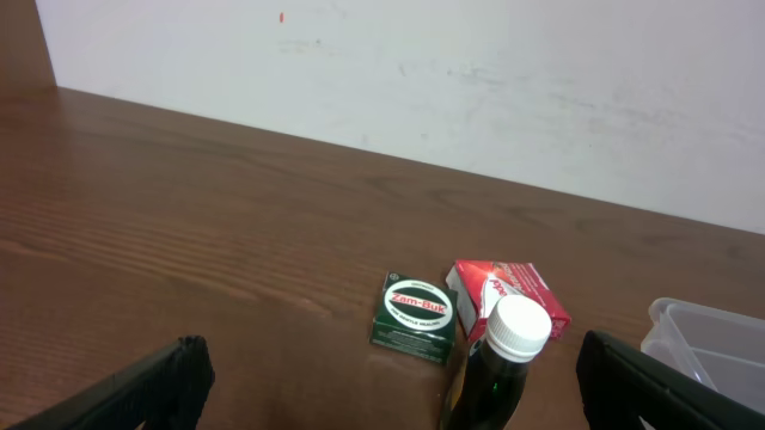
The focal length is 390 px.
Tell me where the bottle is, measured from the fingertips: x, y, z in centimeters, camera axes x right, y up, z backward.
(5.3, -6.3, -11.1)
